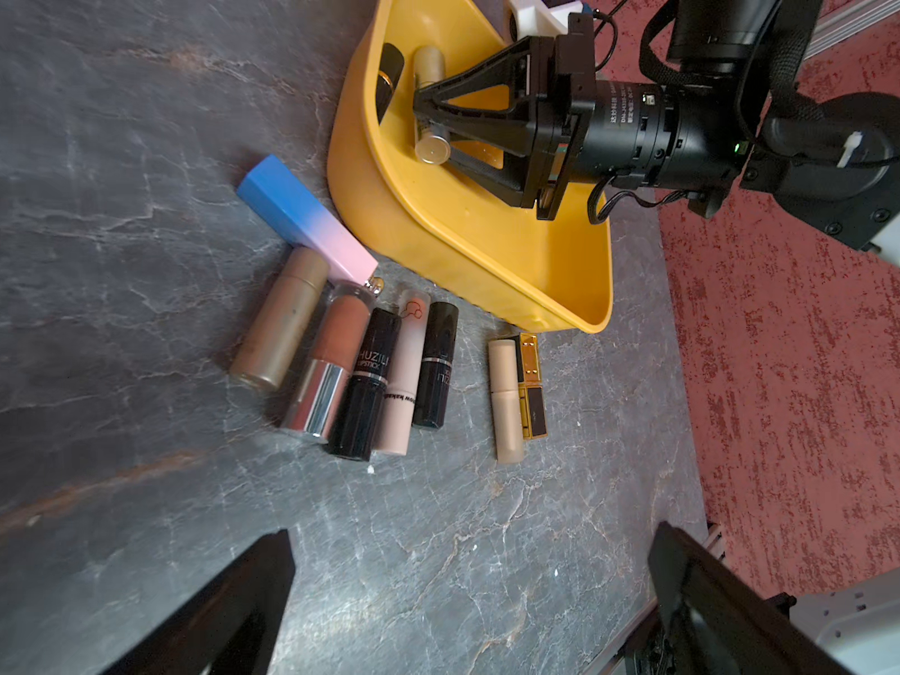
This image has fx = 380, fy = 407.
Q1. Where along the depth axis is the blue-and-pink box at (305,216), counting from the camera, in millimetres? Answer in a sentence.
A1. In camera coordinates, the blue-and-pink box at (305,216) has a depth of 186 millimetres.

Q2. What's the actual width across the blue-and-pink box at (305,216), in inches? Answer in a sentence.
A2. The width across the blue-and-pink box at (305,216) works out to 1.0 inches.

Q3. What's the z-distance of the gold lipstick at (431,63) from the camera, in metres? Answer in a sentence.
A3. The camera is separated from the gold lipstick at (431,63) by 0.257 metres.

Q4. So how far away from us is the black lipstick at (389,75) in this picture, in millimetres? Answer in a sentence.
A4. From where the picture was taken, the black lipstick at (389,75) is about 240 millimetres away.

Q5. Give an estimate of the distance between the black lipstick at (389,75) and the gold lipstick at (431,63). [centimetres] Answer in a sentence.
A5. The gold lipstick at (431,63) lies at a distance from the black lipstick at (389,75) of about 3.5 centimetres.

